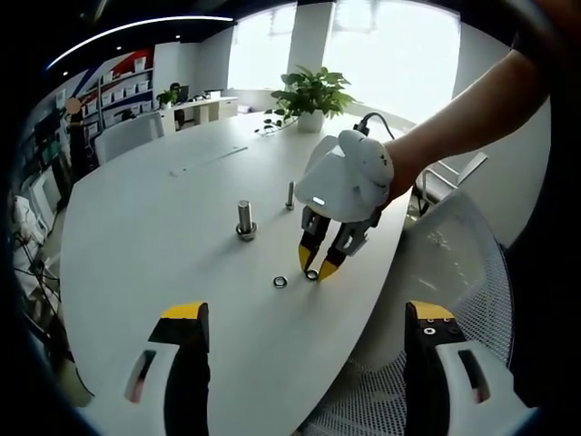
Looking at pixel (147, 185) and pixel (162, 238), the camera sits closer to pixel (162, 238).
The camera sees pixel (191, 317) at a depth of 3 in.
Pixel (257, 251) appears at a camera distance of 12 in.
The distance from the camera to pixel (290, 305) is 9 in.
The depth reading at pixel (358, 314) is 9 in.
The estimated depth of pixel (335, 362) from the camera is 7 in.
